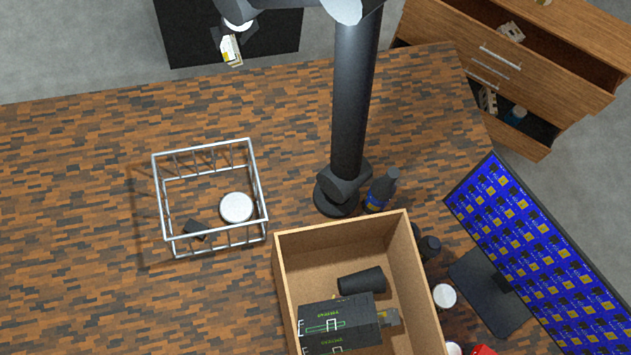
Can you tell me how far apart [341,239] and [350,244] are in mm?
70

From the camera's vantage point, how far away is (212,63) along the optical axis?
2.531 meters

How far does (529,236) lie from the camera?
112.1 cm

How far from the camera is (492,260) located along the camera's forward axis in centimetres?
130.3

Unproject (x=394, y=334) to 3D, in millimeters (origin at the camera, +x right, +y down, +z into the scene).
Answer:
(192, 384, 1299)

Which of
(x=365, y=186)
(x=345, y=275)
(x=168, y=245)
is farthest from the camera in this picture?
(x=365, y=186)

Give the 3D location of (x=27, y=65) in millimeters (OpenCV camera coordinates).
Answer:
(-1316, -513, 2429)

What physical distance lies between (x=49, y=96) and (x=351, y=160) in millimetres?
1802

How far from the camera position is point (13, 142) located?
4.524 ft

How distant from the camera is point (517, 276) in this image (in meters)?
1.242

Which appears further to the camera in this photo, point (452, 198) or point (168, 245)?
point (452, 198)

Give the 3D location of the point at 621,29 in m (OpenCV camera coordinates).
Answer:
(1.119, -0.539, 1.946)

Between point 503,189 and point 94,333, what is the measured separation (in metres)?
0.971

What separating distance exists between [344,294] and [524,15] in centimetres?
127.8

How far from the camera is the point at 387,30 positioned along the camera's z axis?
2.722 meters

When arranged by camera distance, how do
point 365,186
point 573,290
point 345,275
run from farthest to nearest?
point 365,186
point 345,275
point 573,290

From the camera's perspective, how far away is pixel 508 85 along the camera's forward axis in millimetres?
2221

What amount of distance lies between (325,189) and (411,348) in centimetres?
44.0

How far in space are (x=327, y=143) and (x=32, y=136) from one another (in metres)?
0.778

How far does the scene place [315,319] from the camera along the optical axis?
114.5cm

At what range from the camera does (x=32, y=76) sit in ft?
7.910

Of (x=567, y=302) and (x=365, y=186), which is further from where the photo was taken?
(x=365, y=186)

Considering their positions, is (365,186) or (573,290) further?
(365,186)
